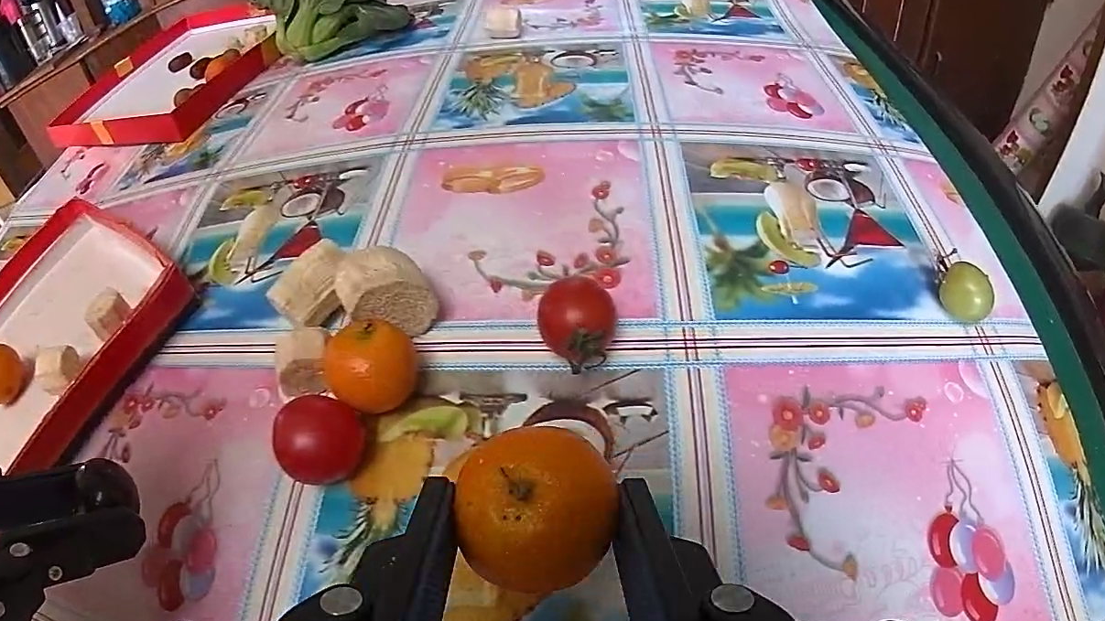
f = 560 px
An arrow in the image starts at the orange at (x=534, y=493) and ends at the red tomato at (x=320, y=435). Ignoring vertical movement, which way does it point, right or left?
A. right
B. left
B
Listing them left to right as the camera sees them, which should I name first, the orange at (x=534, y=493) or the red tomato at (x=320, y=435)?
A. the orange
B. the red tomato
B
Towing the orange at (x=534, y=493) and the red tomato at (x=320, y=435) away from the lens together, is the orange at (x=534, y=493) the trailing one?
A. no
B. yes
B
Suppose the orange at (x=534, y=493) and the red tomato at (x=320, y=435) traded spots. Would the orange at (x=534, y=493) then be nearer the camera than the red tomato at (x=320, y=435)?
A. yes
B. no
B
